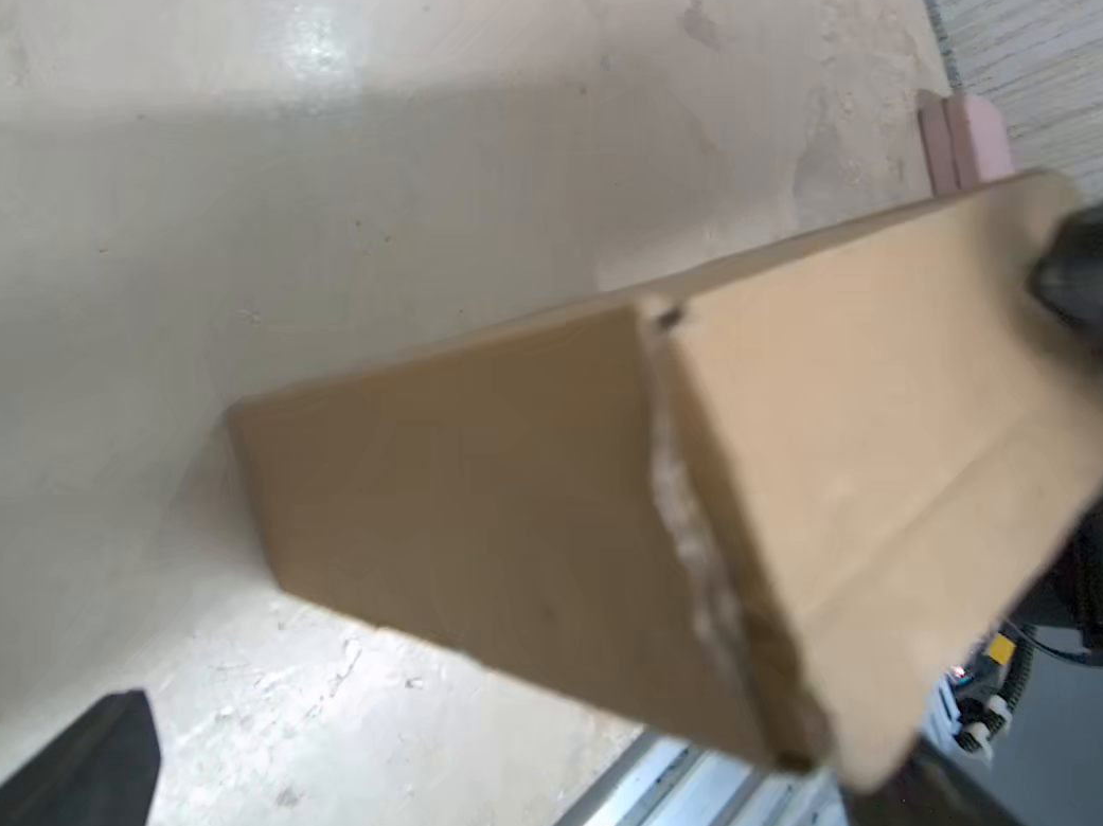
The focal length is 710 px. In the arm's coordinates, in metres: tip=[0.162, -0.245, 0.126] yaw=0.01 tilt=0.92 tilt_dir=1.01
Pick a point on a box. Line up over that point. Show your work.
Box: at (718, 494)
Spot straight below the gripper: (225, 643)
Offset right in the image ≈ 0.004 m
Offset up in the image ≈ 0.029 m
Image right, in the arm's axes = (cos(yaw), sin(yaw)) = (cos(0.01), sin(0.01)) = (1.000, 0.010)
Image up, in the arm's axes = (-sin(yaw), cos(yaw)) = (-0.010, 1.000)
Move = offset right × image right + offset up × image up = 0.004 × (1.000, 0.010) + 0.029 × (-0.010, 1.000) = (0.004, 0.029) m
New position = tip + move = (0.162, -0.245) + (0.004, 0.029) = (0.166, -0.216) m
Length of the move = √(0.004² + 0.029²) = 0.029 m
Lined up before moving (within 0.02 m)? 0.029 ≥ 0.02, so no
